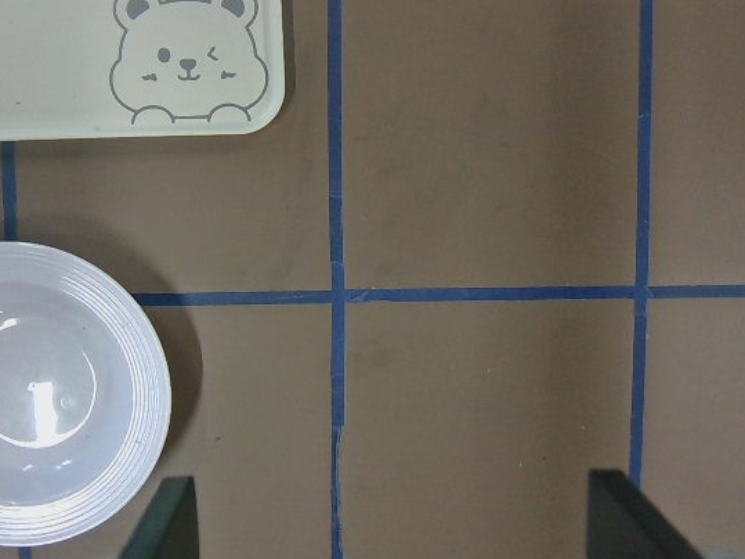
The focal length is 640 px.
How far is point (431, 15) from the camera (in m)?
0.484
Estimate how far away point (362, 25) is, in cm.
48.2
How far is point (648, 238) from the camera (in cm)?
50.3
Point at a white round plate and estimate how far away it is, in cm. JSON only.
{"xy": [26, 390], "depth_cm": 48.6}
